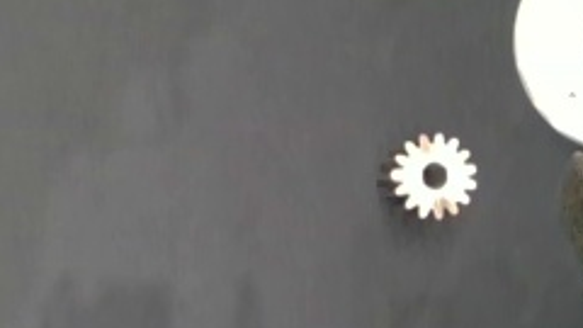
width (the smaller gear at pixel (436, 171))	5.0 cm
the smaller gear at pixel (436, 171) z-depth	46.7 cm
